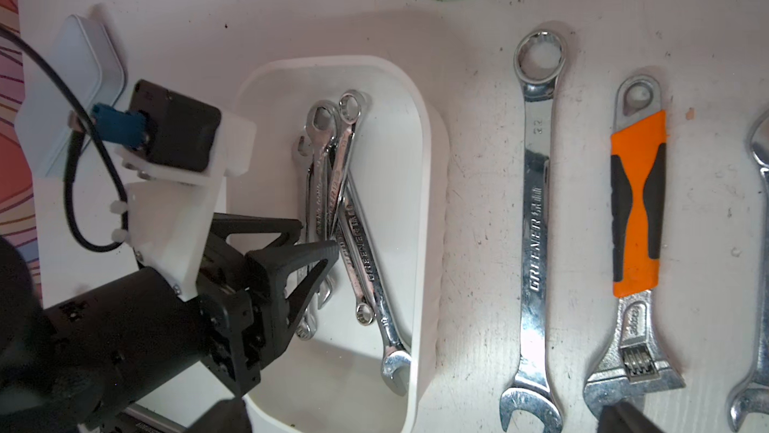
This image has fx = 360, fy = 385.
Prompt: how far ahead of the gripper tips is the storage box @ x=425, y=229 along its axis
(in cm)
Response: 12.6 centimeters

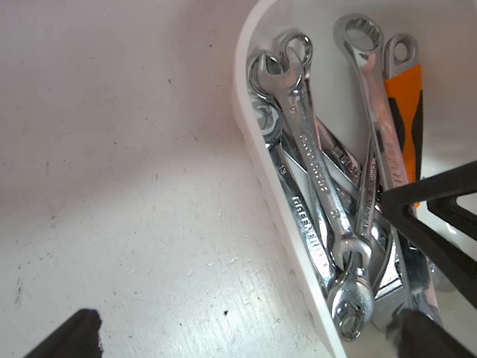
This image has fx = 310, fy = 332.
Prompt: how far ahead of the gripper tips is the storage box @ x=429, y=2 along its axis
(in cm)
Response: 17.1 centimeters

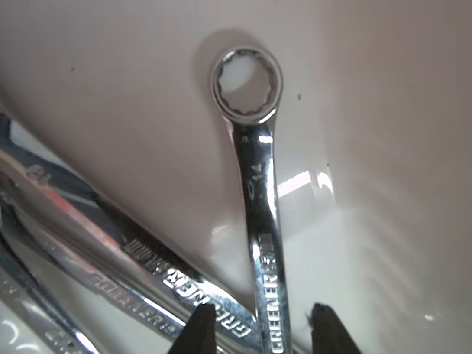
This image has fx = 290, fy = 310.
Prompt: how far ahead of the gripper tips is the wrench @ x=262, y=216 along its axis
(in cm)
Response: 2.2 centimeters

